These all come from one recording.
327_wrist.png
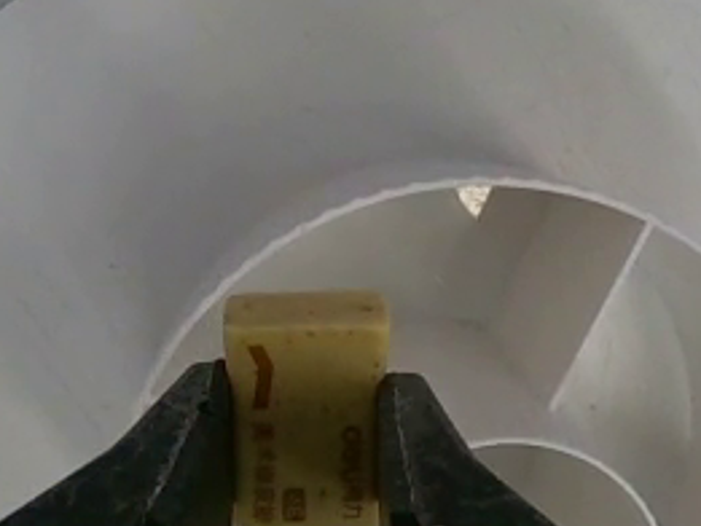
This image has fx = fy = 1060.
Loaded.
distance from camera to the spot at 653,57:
294mm
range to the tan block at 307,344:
138mm
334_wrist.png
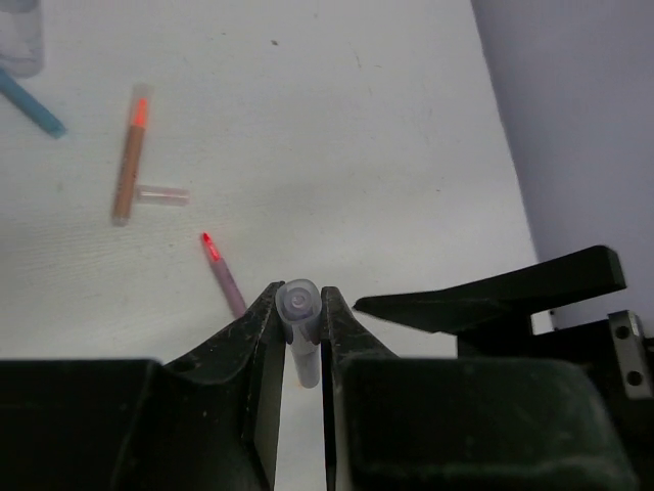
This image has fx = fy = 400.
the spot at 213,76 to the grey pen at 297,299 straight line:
316mm
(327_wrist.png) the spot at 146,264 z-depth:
293mm
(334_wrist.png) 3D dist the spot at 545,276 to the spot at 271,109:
302mm
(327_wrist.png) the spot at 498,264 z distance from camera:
277mm
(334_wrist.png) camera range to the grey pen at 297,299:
125mm
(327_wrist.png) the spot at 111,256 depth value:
292mm
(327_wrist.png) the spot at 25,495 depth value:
301mm
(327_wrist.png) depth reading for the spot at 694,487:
262mm
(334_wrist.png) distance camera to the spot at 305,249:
400mm
